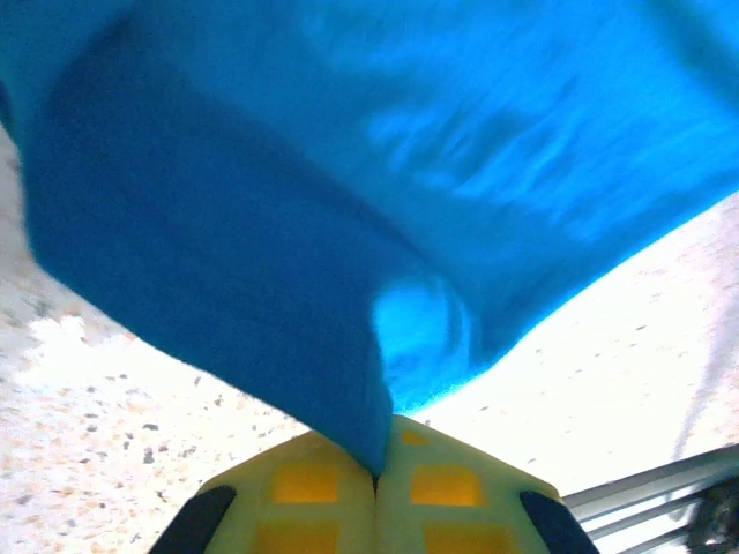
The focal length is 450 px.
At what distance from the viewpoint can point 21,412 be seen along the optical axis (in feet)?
0.380

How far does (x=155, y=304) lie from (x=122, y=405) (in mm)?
33

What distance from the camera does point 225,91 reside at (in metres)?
0.112

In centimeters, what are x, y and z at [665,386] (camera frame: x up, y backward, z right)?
(-6.1, -24.8, 16.5)

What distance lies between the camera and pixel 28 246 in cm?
10.5

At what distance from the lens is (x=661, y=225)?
0.195 metres

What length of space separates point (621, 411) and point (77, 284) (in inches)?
9.92

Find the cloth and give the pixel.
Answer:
[336, 347]

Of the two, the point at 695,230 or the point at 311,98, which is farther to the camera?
the point at 695,230

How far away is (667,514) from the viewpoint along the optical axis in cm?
30.2

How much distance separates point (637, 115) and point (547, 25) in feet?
0.188

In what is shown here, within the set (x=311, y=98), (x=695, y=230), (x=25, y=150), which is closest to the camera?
(x=25, y=150)

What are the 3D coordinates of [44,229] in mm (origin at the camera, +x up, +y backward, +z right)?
(11, -105, -76)

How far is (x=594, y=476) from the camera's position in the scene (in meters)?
0.245

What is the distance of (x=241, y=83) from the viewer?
0.369ft

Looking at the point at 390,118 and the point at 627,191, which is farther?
the point at 627,191

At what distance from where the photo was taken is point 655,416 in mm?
253

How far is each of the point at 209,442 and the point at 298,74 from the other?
0.369ft
